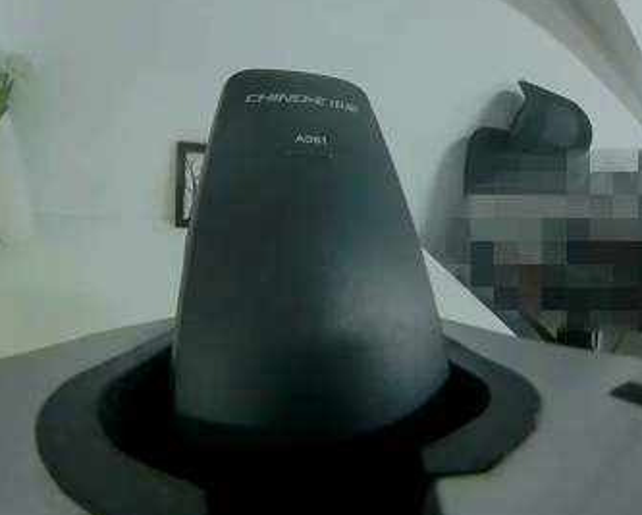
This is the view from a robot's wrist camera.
How far from the camera would you say point (290, 137) is? Report lengths in centimeters.
Answer:
approx. 8.8 cm
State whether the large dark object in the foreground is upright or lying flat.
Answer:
The large dark object in the foreground is upright.
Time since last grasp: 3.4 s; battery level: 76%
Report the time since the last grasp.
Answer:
The time since the last grasp is 3.4 s.
Tell me the distance between the camera and the dark grey telephone handset located at (307, 259). Report lengths in centimeters.
Answer:
approx. 7.7 cm
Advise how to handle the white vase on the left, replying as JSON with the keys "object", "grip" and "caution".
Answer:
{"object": "white vase", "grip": "hold gently around the body", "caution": "keep it upright and avoid knocking it, as it may be breakable"}
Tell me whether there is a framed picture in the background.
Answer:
Yes, there is a framed picture in the background.
